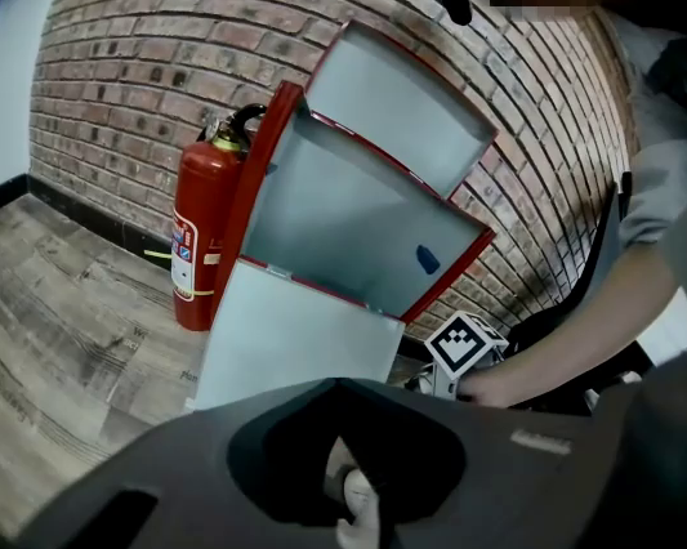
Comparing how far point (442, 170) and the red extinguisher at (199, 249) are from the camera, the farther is point (442, 170).
